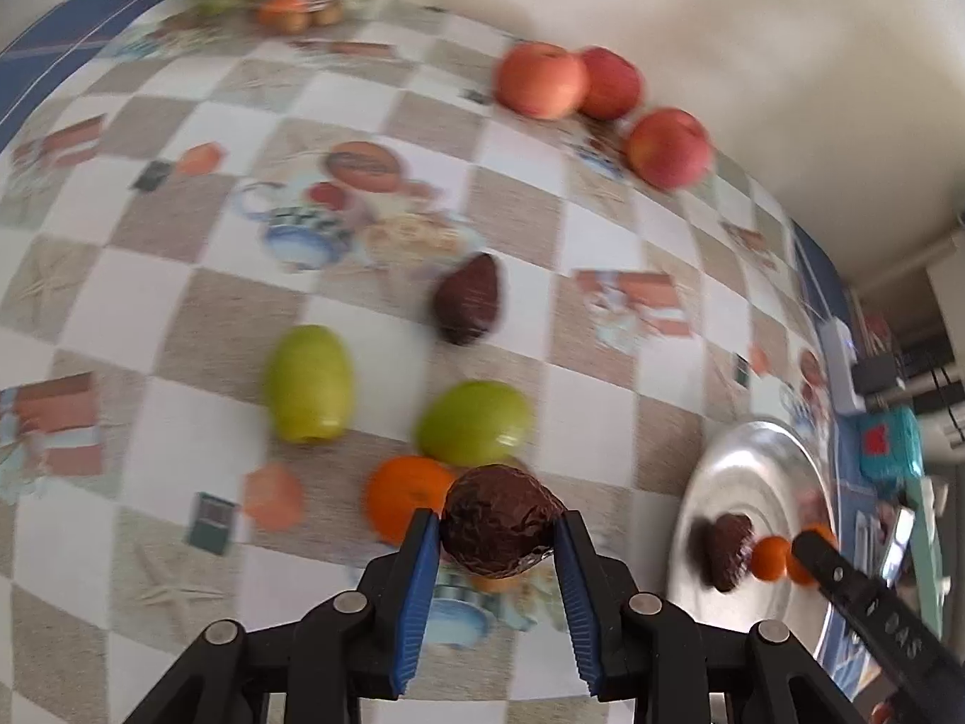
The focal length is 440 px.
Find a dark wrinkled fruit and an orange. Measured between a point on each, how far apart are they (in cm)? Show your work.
Dark wrinkled fruit: at (498, 519), depth ≈ 11.5 cm
Orange: at (407, 484), depth ≈ 16.2 cm
Offset in the image plane ≈ 3.4 cm
Depth offset = 16.2 − 11.5 = 4.7 cm
Total distance = √(offset in the image plane² + depth offset²) = √(3.4² + 4.7²) = 5.8 cm
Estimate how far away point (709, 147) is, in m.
0.29
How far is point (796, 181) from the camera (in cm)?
42.2
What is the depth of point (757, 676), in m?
0.05
